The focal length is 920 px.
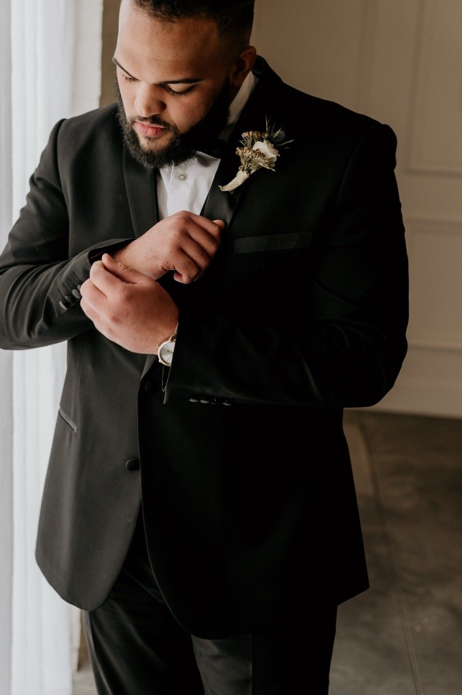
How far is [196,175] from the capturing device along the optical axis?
1.31 m

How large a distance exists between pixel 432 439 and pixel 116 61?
3.45 meters

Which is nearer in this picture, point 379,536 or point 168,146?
point 168,146

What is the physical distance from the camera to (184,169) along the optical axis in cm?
130

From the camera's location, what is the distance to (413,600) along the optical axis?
3003mm

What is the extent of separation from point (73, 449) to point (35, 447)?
2.41ft

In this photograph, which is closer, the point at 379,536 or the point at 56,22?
the point at 56,22

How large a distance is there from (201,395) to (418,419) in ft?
11.6

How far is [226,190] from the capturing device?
1.24 m

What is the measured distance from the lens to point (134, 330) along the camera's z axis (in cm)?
114

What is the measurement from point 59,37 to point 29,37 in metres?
0.16

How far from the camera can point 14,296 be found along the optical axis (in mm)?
1300

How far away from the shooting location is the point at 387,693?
255 cm

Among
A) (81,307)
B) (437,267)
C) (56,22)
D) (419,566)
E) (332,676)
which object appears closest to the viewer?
(81,307)

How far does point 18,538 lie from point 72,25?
1.20 meters

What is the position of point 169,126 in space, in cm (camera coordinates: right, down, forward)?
(-8, -29, 118)

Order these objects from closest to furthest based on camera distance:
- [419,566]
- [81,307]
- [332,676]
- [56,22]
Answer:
[81,307] → [56,22] → [332,676] → [419,566]

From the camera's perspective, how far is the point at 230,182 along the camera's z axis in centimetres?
125

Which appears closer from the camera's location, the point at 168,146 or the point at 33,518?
the point at 168,146

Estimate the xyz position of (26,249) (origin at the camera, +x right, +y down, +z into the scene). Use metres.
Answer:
(-0.31, -0.15, 1.38)

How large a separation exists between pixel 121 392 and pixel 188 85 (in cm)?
46

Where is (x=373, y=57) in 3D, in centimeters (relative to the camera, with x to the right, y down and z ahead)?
(68, -137, 429)

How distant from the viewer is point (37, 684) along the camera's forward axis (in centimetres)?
216
